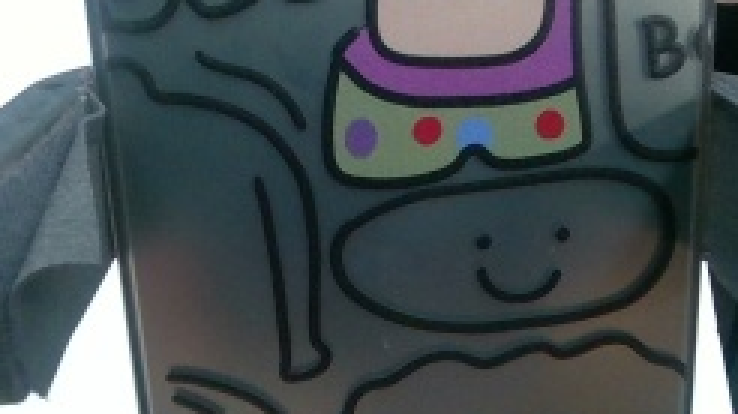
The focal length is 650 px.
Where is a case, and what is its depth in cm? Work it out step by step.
Position in the image: (397, 157)
Opposite edges: (109, 144), (697, 144)
Size in the image = 697 - 109 = 588 px
Actual size ≈ 7.1 cm
Distance = focal length * actual size / size in the image = 650 * 7.1 / 588 = 7.8 cm
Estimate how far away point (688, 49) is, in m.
0.078
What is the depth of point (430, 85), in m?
0.075
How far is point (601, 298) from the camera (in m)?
0.082
